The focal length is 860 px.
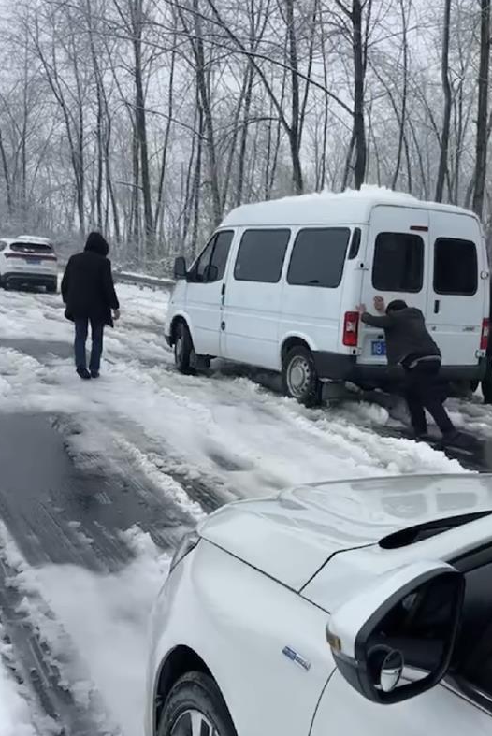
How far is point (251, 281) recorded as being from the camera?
1095 centimetres

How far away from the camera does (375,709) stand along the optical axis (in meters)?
1.65

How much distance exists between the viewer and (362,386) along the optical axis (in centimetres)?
982

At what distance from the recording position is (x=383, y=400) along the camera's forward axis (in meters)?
10.7

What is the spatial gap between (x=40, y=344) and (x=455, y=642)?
13.5 m

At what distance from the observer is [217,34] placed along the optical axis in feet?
73.3

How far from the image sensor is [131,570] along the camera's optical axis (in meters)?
4.94

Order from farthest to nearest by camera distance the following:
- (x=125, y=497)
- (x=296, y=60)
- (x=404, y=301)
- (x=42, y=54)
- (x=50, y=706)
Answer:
(x=42, y=54), (x=296, y=60), (x=404, y=301), (x=125, y=497), (x=50, y=706)

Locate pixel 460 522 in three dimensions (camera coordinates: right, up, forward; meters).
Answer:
(0.57, -0.41, 2.27)

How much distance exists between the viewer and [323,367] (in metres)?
9.55

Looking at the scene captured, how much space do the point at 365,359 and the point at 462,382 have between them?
8.01 feet

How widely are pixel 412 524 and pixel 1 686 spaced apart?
2.10 metres

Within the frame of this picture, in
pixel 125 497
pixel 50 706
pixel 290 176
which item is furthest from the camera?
pixel 290 176

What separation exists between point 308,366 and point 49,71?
41.3 meters

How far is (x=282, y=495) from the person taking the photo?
3016 mm

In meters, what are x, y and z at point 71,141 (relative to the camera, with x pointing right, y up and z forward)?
(-9.41, 12.21, 46.75)

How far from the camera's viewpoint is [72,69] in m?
45.5

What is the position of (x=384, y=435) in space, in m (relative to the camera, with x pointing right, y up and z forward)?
(1.42, -0.69, 8.70)

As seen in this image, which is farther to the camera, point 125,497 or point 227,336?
point 227,336

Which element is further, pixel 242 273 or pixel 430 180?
pixel 430 180

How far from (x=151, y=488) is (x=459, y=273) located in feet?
16.4

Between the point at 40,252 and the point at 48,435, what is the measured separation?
19879mm

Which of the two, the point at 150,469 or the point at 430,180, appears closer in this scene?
the point at 150,469
